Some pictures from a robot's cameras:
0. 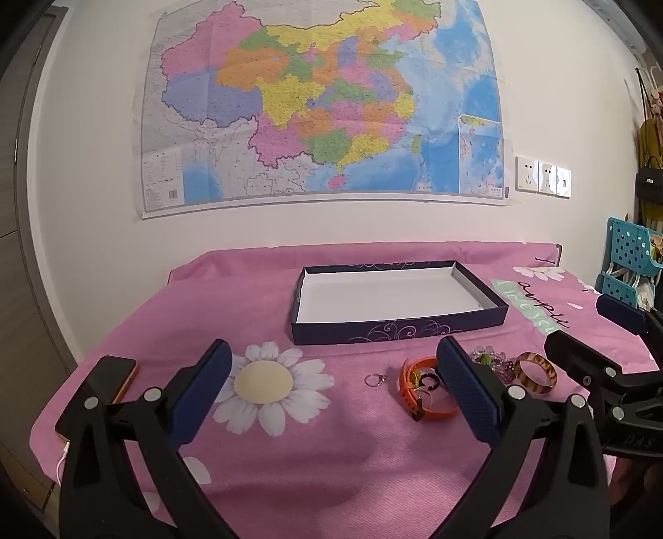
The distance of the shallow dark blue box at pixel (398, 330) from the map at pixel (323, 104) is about 45 cm.
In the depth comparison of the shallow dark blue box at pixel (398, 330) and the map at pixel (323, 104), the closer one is the shallow dark blue box.
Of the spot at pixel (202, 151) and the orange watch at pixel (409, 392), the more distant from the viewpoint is the spot at pixel (202, 151).
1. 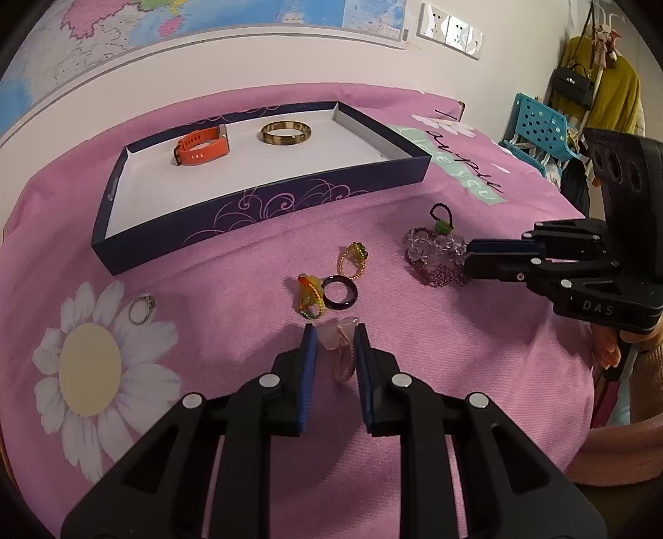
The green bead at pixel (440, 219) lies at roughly 20 cm from the camera.
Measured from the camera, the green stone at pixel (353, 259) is 17 cm away.
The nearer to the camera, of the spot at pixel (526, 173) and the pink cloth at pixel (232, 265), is the pink cloth at pixel (232, 265).
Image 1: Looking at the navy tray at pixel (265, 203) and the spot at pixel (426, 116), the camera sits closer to the navy tray at pixel (265, 203).
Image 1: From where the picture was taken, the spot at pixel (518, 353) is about 13 cm away.
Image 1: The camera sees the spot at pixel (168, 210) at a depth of 18 cm.
